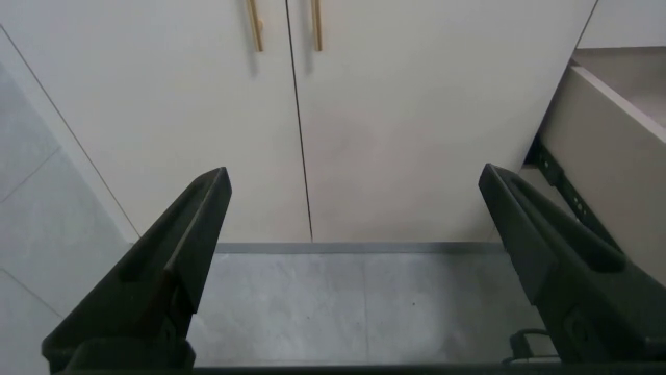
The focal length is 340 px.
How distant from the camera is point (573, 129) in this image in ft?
1.743

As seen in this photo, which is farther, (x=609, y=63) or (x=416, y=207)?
(x=416, y=207)

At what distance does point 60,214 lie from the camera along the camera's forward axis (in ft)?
1.991

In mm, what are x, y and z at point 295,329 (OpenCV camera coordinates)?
(-85, 313, 778)

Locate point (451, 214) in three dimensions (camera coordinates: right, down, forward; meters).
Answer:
(0.263, 0.046, 0.750)

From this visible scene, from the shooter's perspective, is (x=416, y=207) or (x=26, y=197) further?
(x=416, y=207)

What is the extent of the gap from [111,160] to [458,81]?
24.66 inches

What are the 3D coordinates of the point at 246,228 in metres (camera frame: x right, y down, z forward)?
(-0.196, 0.081, 0.777)

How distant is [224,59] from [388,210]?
1.443 feet

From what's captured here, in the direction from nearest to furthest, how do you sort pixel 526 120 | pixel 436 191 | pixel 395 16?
1. pixel 395 16
2. pixel 526 120
3. pixel 436 191

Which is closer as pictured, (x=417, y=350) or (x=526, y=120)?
(x=526, y=120)

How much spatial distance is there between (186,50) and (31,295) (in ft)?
1.543

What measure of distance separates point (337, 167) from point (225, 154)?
21.0 centimetres

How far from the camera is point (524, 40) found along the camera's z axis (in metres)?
0.485

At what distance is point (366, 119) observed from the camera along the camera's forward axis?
1.896 ft

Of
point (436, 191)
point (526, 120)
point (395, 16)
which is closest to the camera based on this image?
point (395, 16)

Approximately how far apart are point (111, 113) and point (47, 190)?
18.1 centimetres

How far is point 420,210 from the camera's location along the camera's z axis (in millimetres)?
741

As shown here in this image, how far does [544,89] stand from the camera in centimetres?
53.9

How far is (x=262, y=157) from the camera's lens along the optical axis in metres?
0.634

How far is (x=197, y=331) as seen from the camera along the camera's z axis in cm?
77.2

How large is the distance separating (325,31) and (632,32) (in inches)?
17.36

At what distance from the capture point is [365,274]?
34.69 inches
